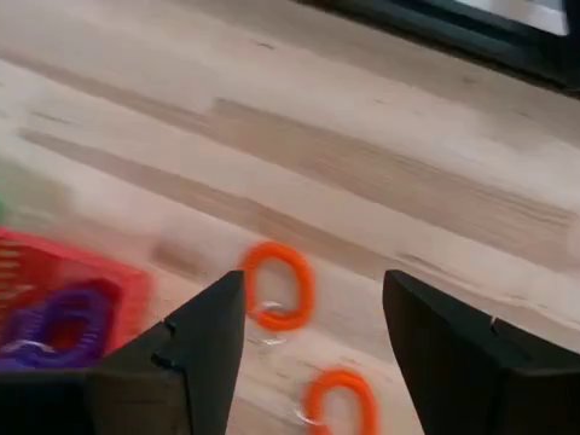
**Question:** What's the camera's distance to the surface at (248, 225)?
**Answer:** 0.242 meters

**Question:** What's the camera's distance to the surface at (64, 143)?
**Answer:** 0.250 meters

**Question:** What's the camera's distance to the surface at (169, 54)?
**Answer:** 0.244 meters

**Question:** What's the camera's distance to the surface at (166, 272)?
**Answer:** 0.247 meters

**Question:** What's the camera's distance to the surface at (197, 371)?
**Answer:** 0.063 meters

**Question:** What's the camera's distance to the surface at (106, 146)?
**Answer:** 0.248 meters

